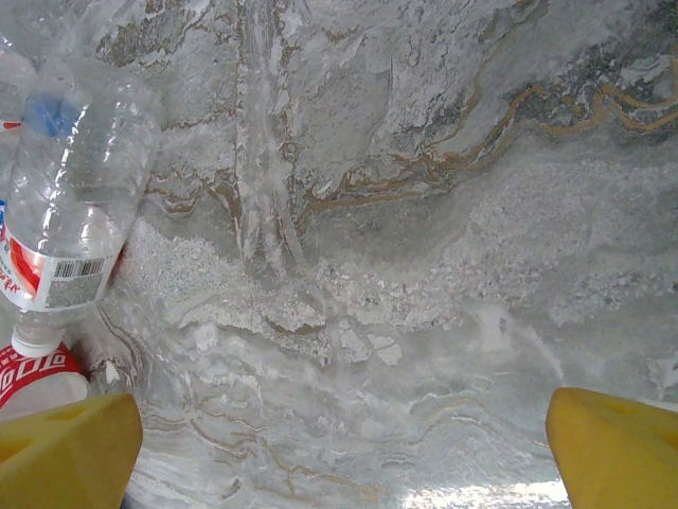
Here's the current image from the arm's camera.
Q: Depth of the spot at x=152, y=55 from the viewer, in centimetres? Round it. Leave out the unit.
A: 26
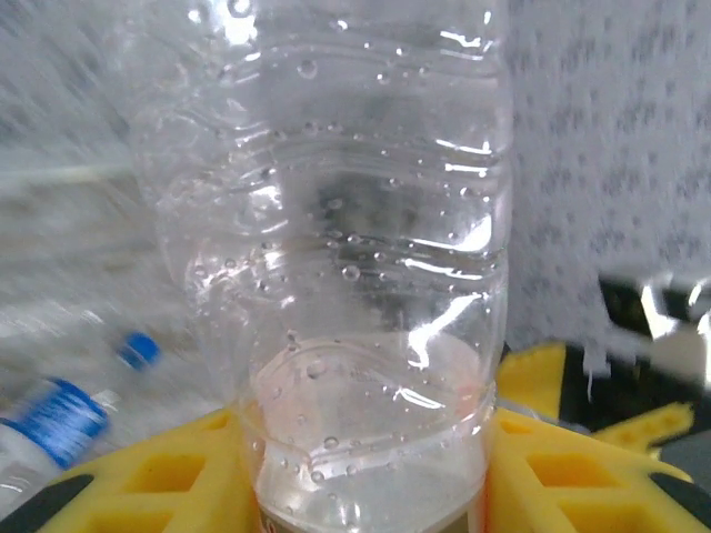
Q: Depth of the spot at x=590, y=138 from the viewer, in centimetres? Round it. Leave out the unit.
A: 61
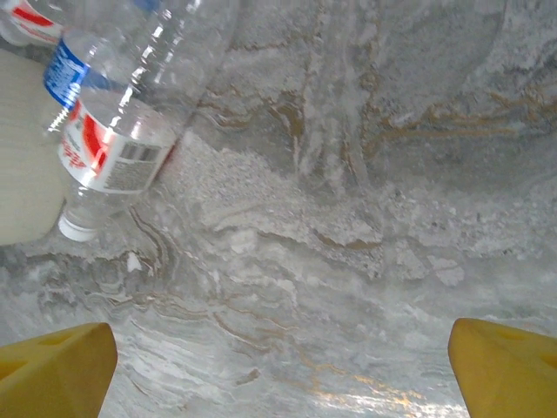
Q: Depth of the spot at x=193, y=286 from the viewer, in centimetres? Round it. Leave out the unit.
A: 26
